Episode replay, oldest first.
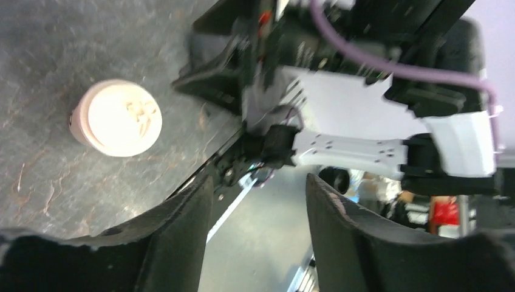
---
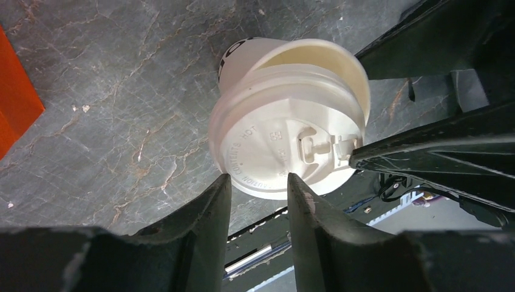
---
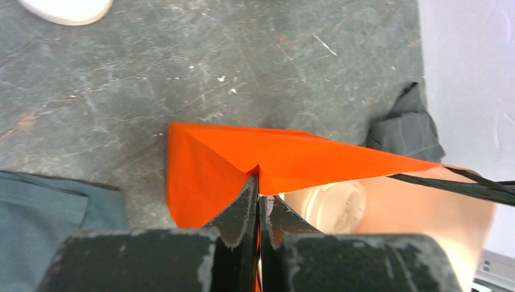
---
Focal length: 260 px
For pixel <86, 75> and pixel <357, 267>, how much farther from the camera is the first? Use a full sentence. The depth of pixel <86, 75> exceeds that of pixel <357, 267> by 26.5 centimeters.
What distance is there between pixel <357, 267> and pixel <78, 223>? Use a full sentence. Measured point to point, pixel <357, 267> and pixel <78, 223> are 33.8 centimeters apart.
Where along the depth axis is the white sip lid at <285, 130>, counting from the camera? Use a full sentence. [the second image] From where the picture was taken, the white sip lid at <285, 130> is about 13.3 centimeters away.
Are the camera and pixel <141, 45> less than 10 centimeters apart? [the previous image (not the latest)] no
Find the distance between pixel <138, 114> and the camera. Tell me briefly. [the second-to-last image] Pixel <138, 114> is at a depth of 22.4 centimeters.
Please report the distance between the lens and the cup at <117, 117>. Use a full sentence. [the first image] Seen from the camera, the cup at <117, 117> lies at a depth of 29.8 centimeters.
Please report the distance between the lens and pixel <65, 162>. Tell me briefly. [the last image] The photo places pixel <65, 162> at a depth of 28.8 centimeters.
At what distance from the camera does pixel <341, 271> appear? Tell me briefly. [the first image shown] Pixel <341, 271> has a depth from the camera of 8.5 centimeters.
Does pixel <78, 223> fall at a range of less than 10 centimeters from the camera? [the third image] no
